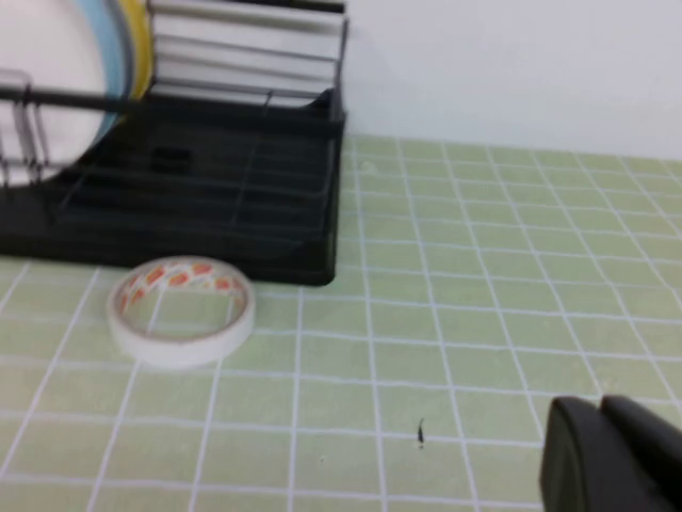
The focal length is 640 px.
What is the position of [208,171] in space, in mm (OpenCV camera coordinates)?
(-110, -83, 545)

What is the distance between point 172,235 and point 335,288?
122mm

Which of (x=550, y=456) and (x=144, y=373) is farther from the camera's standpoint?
(x=144, y=373)

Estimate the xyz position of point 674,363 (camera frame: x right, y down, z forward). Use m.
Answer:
(0.237, 0.066, 0.462)

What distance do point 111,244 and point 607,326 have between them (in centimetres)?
36.5

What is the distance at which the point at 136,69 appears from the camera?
50.6 cm

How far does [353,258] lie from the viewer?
50.1 centimetres

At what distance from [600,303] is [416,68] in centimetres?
29.8

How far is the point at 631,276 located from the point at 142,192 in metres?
0.398

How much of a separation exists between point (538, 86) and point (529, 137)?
5.5cm

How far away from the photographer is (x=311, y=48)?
0.656 metres

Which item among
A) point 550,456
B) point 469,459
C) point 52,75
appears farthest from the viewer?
point 52,75

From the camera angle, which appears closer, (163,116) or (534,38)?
(163,116)

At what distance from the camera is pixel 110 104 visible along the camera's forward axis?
1.239 feet

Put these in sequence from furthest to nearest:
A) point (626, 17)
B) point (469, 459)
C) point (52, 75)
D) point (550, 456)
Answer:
point (626, 17)
point (52, 75)
point (469, 459)
point (550, 456)

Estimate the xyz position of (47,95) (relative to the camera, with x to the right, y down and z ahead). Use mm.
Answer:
(-170, -102, 381)

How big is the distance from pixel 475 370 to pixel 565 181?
29.8cm

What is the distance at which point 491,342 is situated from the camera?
0.450 m

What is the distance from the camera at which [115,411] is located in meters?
0.363

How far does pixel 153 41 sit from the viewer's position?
0.658 m

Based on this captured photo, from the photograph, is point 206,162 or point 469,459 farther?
point 206,162

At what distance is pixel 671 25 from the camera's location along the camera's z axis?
62.7 centimetres

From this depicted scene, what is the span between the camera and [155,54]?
0.666 metres
